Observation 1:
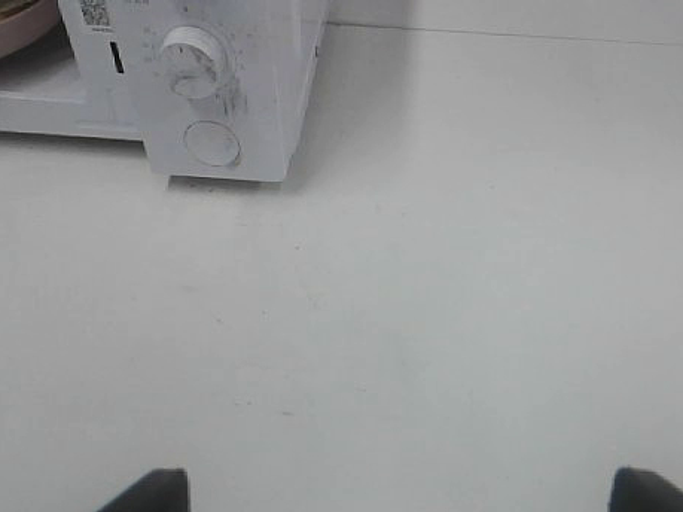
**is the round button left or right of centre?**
left

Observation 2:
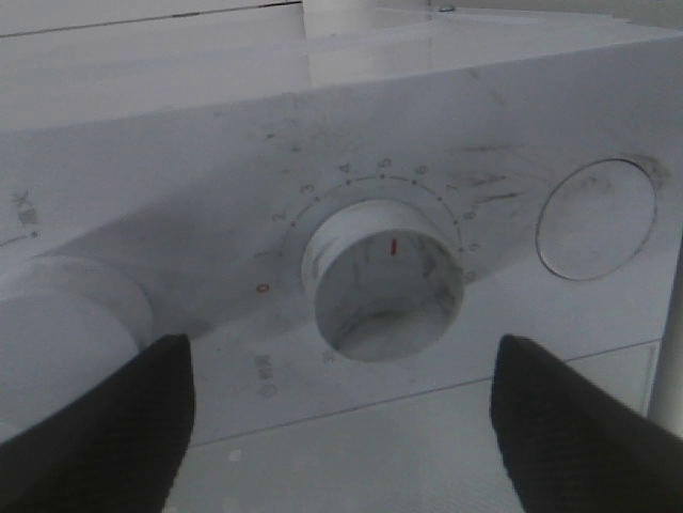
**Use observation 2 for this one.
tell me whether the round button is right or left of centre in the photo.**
right

